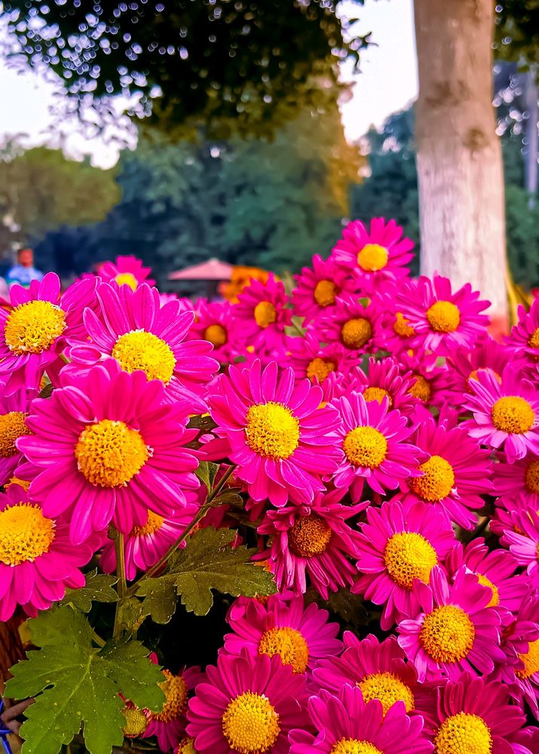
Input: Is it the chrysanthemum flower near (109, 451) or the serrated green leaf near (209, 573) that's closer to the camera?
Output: The closer one is the chrysanthemum flower.
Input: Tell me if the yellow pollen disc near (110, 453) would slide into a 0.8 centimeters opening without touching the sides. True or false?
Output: False.
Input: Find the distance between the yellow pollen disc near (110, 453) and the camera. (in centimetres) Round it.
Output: About 28 centimeters from the camera.
